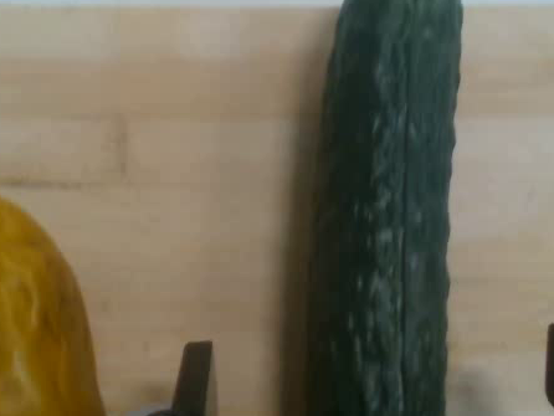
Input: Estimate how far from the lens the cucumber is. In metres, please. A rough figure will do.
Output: Approx. 0.20 metres.
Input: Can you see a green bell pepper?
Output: Nope.
